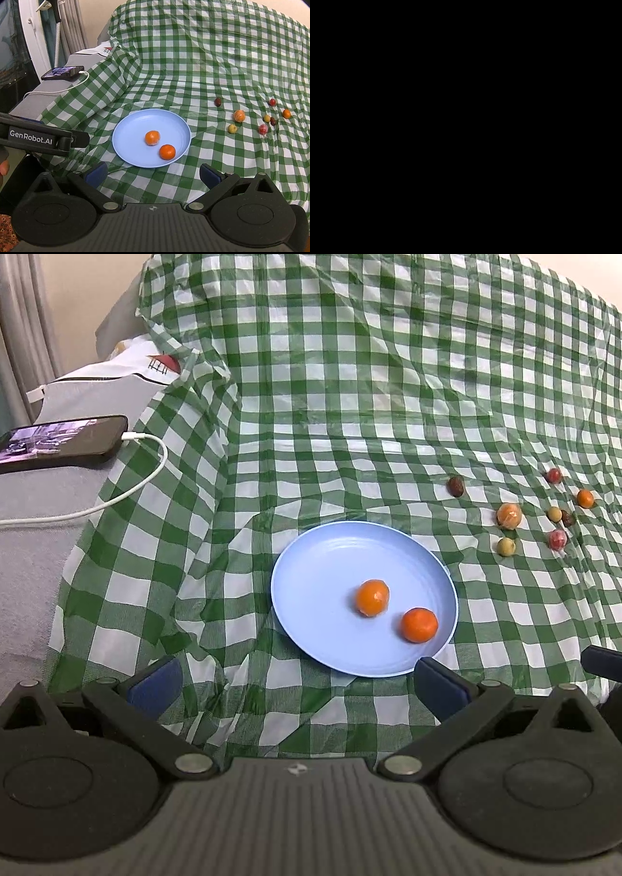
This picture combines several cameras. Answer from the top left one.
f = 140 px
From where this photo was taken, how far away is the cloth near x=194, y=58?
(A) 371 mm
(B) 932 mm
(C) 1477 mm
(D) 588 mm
D
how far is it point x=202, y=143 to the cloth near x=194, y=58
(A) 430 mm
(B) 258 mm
A
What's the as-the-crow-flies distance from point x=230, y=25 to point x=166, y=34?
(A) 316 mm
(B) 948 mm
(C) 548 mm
A
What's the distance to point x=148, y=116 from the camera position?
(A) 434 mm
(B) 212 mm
A
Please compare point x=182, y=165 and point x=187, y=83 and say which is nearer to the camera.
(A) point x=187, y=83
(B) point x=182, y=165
B
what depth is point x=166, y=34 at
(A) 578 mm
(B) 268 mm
A
